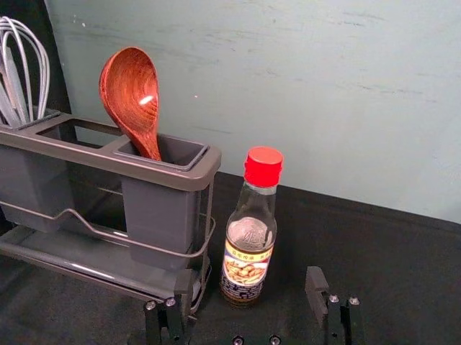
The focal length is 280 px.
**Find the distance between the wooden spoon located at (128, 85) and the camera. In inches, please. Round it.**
9 in

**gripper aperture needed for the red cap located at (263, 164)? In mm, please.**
29 mm

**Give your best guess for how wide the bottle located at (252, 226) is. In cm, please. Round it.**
4 cm

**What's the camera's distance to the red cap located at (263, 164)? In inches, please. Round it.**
8 in

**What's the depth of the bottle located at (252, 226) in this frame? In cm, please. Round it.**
24 cm

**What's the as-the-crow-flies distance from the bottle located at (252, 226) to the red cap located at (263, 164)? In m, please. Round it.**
0.06 m

